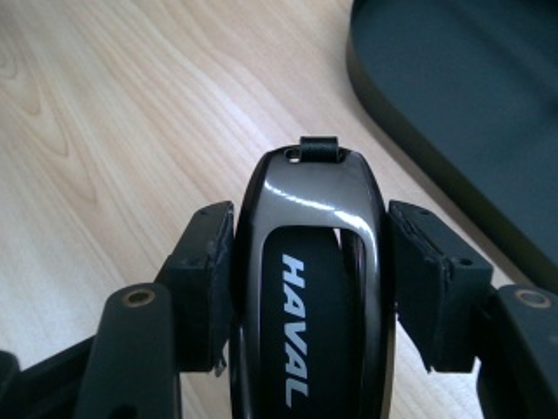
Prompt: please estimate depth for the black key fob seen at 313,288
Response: The camera is 8.4 centimeters from the black key fob seen at 313,288.

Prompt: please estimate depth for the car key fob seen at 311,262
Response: The camera is 8.5 centimeters from the car key fob seen at 311,262.

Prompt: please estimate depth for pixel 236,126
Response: The camera is 24.0 centimeters from pixel 236,126.

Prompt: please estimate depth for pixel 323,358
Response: The camera is 8.1 centimeters from pixel 323,358.

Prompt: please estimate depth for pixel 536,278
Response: The camera is 20.0 centimeters from pixel 536,278.

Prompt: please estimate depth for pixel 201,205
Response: The camera is 22.7 centimeters from pixel 201,205.

